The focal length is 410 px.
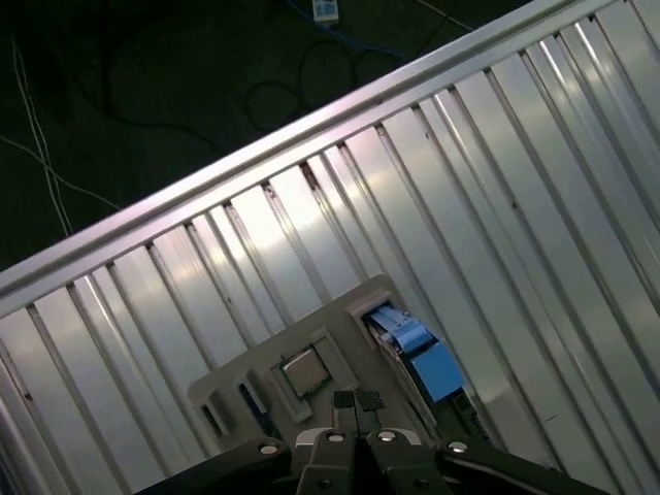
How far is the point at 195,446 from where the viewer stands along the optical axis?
1.210ft

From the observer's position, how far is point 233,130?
1209 millimetres

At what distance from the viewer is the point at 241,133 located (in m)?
1.21

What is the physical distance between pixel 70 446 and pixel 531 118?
52.6 centimetres

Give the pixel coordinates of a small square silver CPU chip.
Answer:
(301,372)

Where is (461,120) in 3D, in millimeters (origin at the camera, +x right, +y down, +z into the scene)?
(128, -127, 390)

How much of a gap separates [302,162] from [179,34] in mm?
1079

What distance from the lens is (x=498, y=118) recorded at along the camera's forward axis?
0.39 metres

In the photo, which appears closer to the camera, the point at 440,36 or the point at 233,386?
the point at 233,386

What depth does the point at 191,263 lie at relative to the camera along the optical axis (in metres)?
0.38

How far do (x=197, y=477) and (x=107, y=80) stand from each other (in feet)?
4.53

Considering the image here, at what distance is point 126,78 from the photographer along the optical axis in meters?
1.20

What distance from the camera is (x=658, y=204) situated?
39.4cm

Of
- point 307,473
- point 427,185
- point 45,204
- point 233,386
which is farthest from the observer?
point 45,204

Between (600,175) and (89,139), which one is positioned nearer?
(600,175)

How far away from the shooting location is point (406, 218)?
0.38 meters

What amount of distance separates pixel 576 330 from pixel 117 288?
1.419 feet

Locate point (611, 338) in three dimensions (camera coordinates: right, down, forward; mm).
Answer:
(271, 83, 387)
